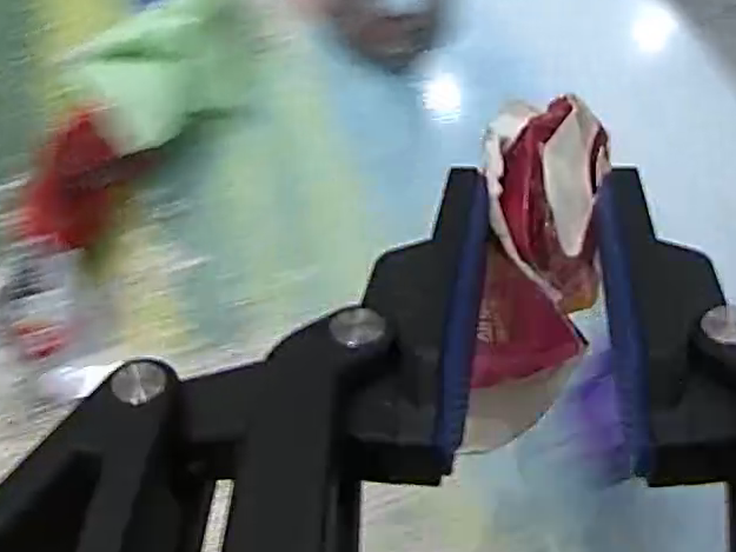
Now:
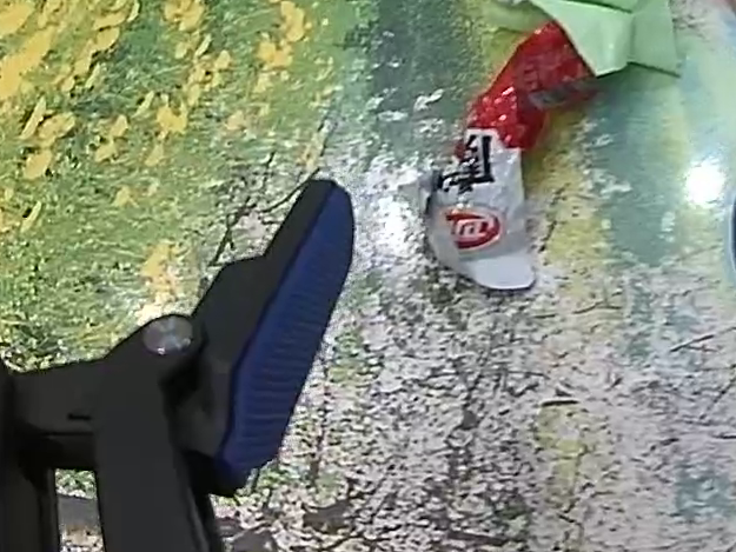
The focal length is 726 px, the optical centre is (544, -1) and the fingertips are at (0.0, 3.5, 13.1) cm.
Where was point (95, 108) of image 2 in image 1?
out of view
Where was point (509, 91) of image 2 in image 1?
[56, 178]
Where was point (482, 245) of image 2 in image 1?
[49, 356]
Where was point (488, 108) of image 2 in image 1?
[37, 202]
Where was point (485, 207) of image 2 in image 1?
[50, 313]
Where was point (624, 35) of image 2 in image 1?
[180, 87]
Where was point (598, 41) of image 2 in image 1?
[148, 102]
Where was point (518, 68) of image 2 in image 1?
[65, 150]
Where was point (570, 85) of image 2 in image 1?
[117, 159]
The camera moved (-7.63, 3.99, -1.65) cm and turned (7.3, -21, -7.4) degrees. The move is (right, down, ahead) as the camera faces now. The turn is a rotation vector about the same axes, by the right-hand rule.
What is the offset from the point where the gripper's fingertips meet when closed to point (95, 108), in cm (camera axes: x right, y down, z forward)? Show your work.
In image 1: out of view, so can't triangulate
Depth ≈ 24.6 cm
Right of the camera ≈ -17.8 cm
Down from the camera ≈ 4.3 cm
Offset = (right, down, depth) - fingertips = (-17.8, 4.3, 24.6) - (0.0, 3.5, 13.1) = (-17.8, 0.8, 11.5) cm
Would closing now pinch that exact spot? no
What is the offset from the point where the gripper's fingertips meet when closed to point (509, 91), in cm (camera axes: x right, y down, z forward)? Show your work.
In image 1: (56, 178)
Lens distortion: too large to triangulate
Depth ≈ 24.0 cm
Right of the camera = (x - centre x) × depth / focal length = (509 - 544) × 24.0 / 726 = -1.2 cm
Down from the camera = (y - centre y) × depth / focal length = (91 - (-1)) × 24.0 / 726 = 3.0 cm
Offset = (right, down, depth) - fingertips = (-1.2, 3.0, 24.0) - (0.0, 3.5, 13.1) = (-1.2, -0.5, 10.9) cm
Would closing now pinch that exact spot? no
